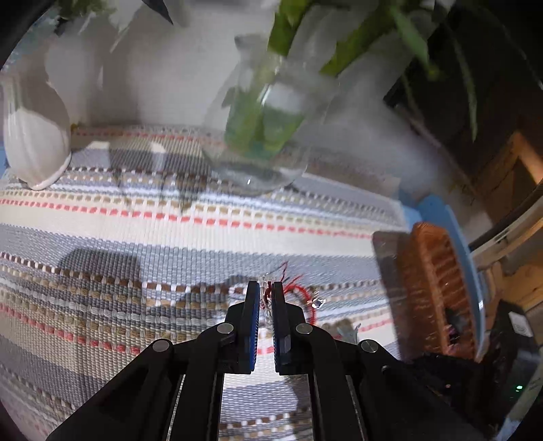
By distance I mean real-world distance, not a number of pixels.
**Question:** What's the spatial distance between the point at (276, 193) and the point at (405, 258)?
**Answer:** 8 in

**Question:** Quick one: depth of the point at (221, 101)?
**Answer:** 9 in

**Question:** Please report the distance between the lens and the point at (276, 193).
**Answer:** 10 in

